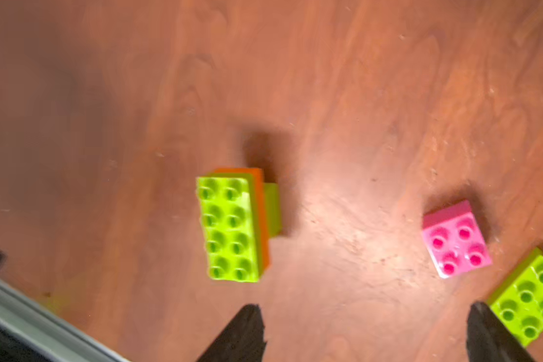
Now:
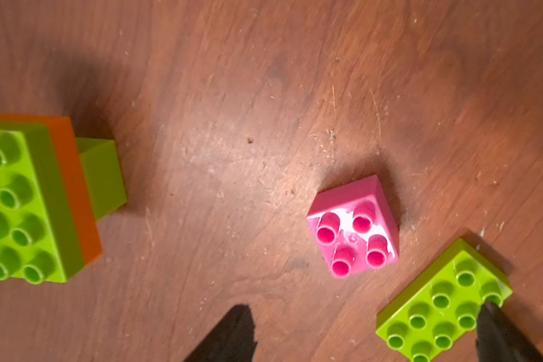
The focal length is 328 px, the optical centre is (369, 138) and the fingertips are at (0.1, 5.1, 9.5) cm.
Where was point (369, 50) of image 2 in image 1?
[460, 111]
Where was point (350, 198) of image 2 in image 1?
[454, 215]
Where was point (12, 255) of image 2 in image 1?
[224, 262]
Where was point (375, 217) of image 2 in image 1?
[473, 228]
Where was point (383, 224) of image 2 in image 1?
[479, 234]
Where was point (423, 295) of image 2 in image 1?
[511, 293]
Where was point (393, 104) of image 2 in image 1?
[478, 147]
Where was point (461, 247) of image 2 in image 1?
[538, 254]
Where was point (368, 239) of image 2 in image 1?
[469, 245]
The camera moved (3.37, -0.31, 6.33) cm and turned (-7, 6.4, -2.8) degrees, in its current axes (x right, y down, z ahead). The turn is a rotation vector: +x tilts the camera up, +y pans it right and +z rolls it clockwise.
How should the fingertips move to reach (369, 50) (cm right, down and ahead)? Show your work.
Same point in image 1: (460, 111)
Lens distortion: small
Corrected for the turn = (460, 111) rotated by (7, -6.4, 2.8) degrees = (425, 75)
Shift in x = 425 - 369 = 56 px
Pixels from centre = 425 - 369 = 56 px
Depth = (focal length × move right - pixels from centre × move ahead) / shift = (328 × 3.37 - 56 × 6.33) / 56 = (1105.36 - 354.48) / 56 = 750.88 / 56 = 13.4 cm
Right of the camera ≈ 0.0 cm
Down from the camera ≈ -3.4 cm
From the fingertips = (right, down, depth) - fingertips = (0.0, -3.4, 13.4) - (0.1, 5.1, 9.5) = (-0.1, -8.5, 3.9) cm
Between the fingers? no
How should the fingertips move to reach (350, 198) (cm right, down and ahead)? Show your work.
Same point in image 1: (454, 215)
Lens distortion: small
Corrected for the turn = (454, 215) rotated by (7, -6.4, 2.8) degrees = (412, 175)
Shift in x = 412 - 350 = 62 px
Pixels from centre = 412 - 369 = 43 px
Depth = (focal length × move right - pixels from centre × move ahead) / shift = (328 × 3.37 - 43 × 6.33) / 62 = (1105.36 - 272.19) / 62 = 833.17 / 62 = 13.4 cm
Right of the camera ≈ -0.8 cm
Down from the camera ≈ 2.3 cm
From the fingertips = (right, down, depth) - fingertips = (-0.8, 2.3, 13.4) - (0.1, 5.1, 9.5) = (-0.9, -2.8, 3.9) cm
Between the fingers? no
